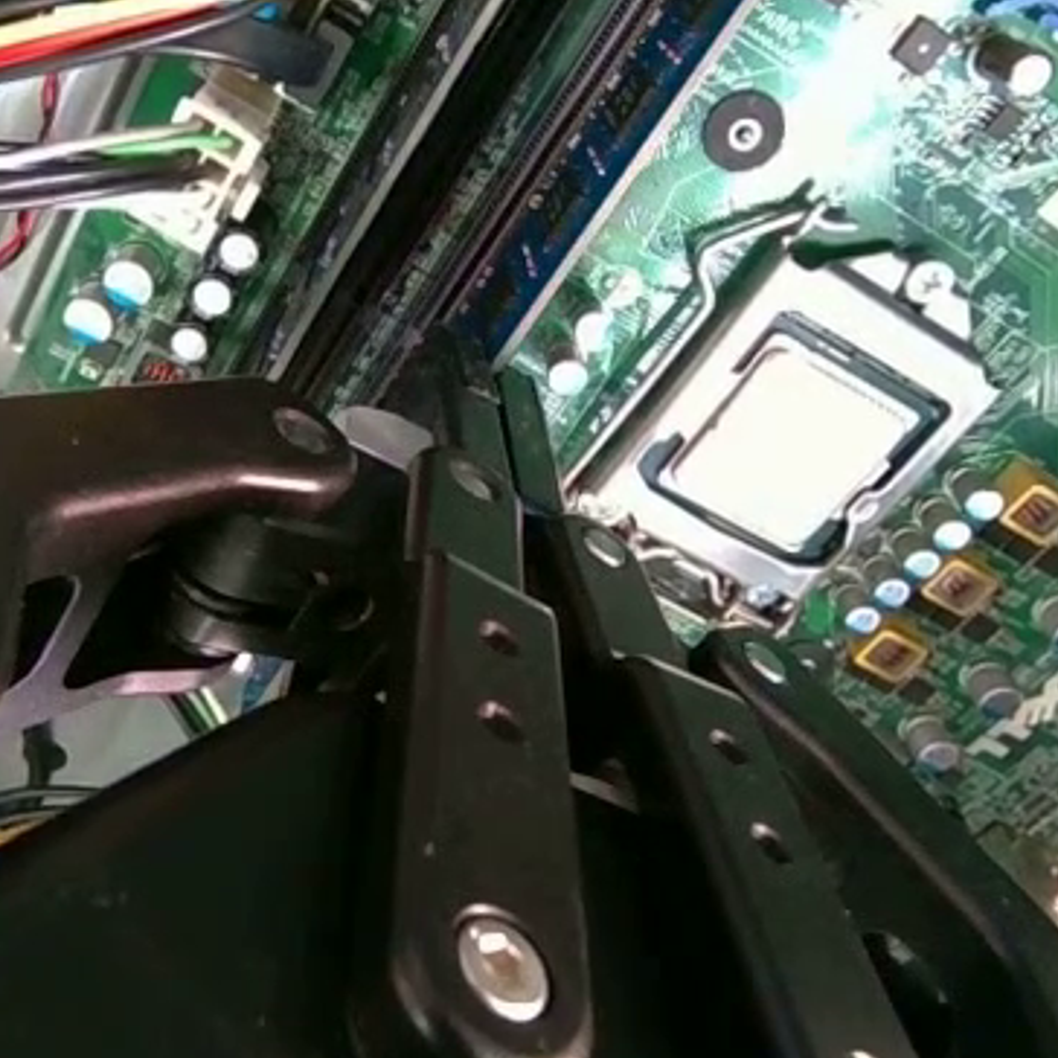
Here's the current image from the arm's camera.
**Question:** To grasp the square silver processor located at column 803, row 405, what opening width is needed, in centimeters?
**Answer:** 5.6 centimeters

